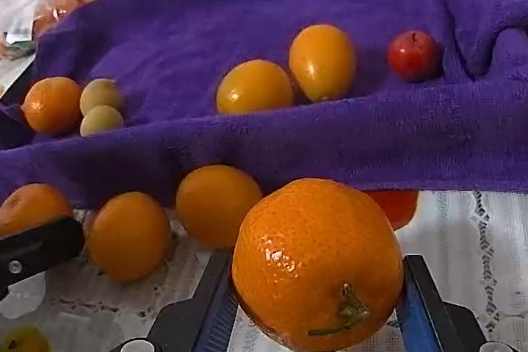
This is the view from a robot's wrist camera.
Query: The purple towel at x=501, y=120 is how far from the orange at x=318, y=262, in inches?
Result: About 3.4 in
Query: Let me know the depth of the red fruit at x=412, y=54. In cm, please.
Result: About 20.2 cm
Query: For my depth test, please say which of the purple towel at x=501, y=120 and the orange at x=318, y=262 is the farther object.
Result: The purple towel
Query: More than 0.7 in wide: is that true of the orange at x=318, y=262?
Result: Yes
